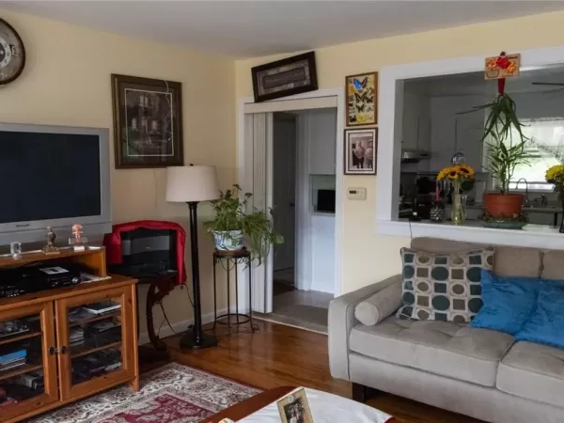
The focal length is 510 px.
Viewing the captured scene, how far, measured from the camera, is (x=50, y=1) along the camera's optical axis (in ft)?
9.27

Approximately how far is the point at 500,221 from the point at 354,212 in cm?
105

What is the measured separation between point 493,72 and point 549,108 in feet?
11.1

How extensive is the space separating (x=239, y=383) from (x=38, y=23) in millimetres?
2564

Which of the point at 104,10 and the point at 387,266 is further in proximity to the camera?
the point at 387,266

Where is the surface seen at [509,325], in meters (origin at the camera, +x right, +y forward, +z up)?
(1.21, 2.75, -0.61)

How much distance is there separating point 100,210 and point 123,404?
116 centimetres

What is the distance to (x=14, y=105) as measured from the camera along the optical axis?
121 inches

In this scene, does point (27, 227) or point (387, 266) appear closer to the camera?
point (27, 227)

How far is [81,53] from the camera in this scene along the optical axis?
3392 mm

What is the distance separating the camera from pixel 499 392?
97.0 inches

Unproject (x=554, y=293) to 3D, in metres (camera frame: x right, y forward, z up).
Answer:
(1.43, 2.70, -0.43)

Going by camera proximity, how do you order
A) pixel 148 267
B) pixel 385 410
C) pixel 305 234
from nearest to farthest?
pixel 385 410
pixel 148 267
pixel 305 234

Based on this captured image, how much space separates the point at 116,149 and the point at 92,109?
32 centimetres

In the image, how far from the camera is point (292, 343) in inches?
156

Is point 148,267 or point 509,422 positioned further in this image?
point 148,267

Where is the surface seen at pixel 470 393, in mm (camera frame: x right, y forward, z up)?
(931, 2538, -899)

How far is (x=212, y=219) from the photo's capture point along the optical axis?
14.4ft

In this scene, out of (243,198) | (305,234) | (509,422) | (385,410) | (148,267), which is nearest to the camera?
(509,422)

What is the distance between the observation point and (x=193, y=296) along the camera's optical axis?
4223 mm

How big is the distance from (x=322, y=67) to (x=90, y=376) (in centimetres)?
275

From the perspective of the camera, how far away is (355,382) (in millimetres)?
2942

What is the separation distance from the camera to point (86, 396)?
2.90 metres
